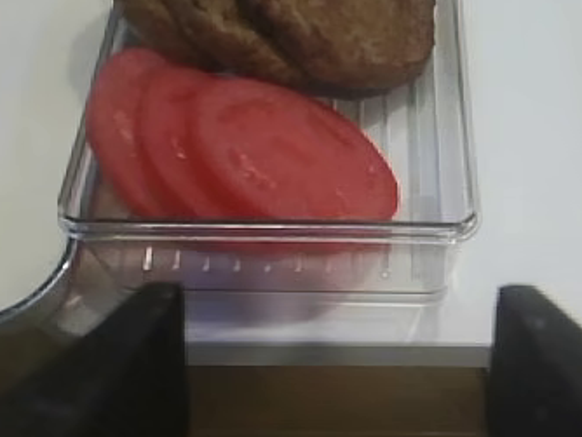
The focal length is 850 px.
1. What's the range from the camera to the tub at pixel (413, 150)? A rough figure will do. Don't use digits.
thirty-four centimetres
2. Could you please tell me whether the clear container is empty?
No, there are items inside the clear container.
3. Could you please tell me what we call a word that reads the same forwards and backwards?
A word that reads the same in both directions is called a palindrome.
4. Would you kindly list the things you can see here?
Clear plastic container, red slices, brown lumpy item, white surface, dark gripper fingers.
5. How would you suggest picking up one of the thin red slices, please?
Please grip one slice gently by its edge and lift it slowly, so that it isn't squashed or torn.
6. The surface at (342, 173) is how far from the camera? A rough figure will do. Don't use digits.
thirty-one centimetres
